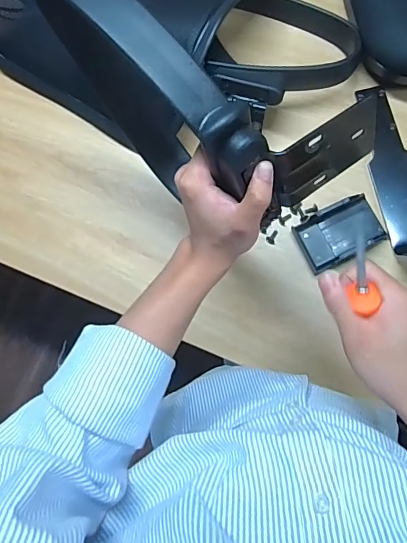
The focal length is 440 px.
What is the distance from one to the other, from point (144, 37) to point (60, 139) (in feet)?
1.629

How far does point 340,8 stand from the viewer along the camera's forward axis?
69.8cm

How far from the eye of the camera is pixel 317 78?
61.4cm

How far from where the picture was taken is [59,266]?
720 millimetres

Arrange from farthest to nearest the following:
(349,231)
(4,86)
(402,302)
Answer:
(4,86) → (349,231) → (402,302)

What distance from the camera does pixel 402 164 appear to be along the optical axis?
642 mm

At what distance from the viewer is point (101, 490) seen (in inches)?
15.03

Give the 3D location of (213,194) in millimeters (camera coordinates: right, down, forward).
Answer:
(8, -63, 341)

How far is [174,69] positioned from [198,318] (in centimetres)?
43.5

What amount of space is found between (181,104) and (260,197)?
88mm

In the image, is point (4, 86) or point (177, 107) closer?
point (177, 107)

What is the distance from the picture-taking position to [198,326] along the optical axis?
2.233 feet

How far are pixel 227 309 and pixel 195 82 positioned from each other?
1.404 feet

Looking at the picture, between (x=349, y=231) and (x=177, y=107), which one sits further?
(x=349, y=231)

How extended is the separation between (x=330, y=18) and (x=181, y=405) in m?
0.629

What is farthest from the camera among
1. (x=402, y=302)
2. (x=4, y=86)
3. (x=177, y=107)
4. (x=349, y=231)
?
(x=4, y=86)

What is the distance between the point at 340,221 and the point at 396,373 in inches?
14.14

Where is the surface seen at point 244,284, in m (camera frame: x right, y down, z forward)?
(0.065, 0.012, 0.680)

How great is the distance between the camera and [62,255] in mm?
723

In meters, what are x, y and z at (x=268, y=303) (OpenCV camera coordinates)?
(0.102, 0.041, 0.677)

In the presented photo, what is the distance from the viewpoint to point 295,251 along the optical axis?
0.664 meters

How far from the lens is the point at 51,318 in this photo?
162.0 centimetres
